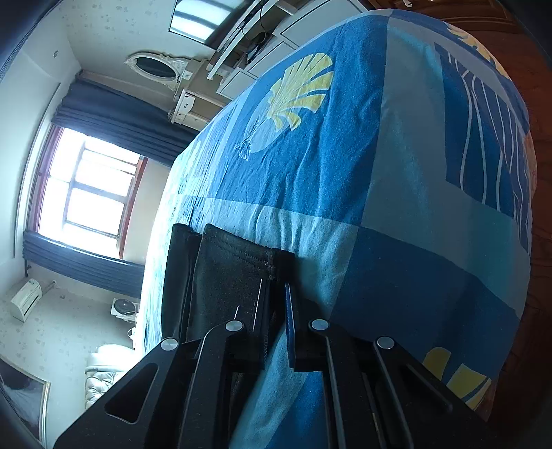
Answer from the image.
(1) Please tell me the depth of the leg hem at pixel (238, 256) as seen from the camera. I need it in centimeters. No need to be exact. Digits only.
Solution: 16
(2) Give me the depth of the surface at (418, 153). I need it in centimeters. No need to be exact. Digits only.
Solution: 8
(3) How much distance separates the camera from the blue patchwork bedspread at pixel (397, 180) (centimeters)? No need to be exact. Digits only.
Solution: 8
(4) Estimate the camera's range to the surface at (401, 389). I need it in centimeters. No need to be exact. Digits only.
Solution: 4
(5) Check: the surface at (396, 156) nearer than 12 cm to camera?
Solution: Yes
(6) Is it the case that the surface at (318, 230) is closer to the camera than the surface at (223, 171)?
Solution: Yes
